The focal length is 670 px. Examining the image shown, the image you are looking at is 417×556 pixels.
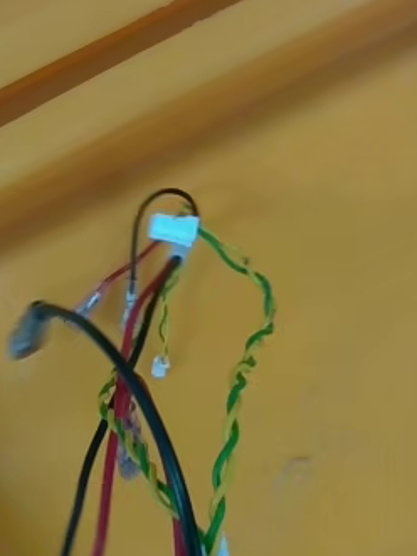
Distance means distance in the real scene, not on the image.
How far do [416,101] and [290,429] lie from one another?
0.437 feet

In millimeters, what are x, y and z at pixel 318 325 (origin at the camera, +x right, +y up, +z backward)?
(43, -19, -258)

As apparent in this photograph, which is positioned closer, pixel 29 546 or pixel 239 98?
pixel 239 98

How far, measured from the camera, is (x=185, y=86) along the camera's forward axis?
0.182 metres

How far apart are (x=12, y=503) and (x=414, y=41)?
0.238 meters

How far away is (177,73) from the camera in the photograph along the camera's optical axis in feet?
0.596

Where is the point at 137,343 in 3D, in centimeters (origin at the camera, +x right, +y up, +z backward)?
(-2.7, -2.5, -25.5)

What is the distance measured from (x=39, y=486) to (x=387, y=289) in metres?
0.161

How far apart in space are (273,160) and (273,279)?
0.146ft

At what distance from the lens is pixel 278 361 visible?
10.24 inches

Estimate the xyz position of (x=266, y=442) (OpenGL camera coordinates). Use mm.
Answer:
(23, -67, -265)

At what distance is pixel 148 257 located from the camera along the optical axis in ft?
0.834

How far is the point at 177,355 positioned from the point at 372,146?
107 mm

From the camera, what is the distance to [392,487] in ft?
0.878

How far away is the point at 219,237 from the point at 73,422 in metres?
0.095

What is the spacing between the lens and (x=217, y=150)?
9.76 inches

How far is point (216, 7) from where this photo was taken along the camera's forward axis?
0.608ft

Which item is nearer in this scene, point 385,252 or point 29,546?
point 385,252

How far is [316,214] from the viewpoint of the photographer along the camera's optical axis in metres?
0.251

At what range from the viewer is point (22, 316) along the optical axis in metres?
0.258

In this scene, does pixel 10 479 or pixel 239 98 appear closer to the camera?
pixel 239 98
